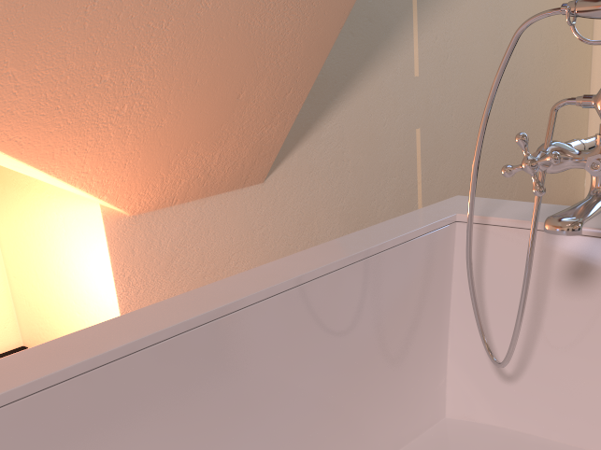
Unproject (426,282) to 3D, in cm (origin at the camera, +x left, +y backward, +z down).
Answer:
(-23, -148, 10)

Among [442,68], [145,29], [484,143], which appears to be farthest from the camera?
[484,143]

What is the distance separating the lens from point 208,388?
43.2 inches

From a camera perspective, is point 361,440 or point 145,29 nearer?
point 361,440

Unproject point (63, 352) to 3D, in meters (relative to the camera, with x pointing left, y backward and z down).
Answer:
(0.28, -0.97, 0.15)

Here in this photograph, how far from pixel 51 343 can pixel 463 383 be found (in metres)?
0.81

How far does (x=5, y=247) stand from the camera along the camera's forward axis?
8.22 ft

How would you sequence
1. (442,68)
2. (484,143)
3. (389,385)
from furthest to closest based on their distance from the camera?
(484,143)
(442,68)
(389,385)

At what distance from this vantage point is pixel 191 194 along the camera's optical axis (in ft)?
7.61

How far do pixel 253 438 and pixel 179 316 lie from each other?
0.76 feet

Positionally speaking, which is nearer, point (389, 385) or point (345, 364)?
point (345, 364)

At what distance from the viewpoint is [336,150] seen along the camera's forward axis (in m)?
2.80

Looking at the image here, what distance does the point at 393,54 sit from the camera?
2.98 m

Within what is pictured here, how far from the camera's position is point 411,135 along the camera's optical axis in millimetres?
3123

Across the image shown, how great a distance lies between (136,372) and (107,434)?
0.08 metres

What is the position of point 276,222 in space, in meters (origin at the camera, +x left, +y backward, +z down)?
(0.08, -2.62, -0.01)

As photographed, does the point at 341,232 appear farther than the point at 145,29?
Yes

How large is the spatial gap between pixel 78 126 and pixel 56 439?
1003 mm

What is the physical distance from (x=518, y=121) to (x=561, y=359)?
8.16 feet

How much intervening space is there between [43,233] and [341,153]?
1.02 meters

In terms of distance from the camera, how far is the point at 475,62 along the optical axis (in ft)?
11.2

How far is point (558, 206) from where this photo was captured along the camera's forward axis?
1.54 m

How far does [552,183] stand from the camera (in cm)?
411
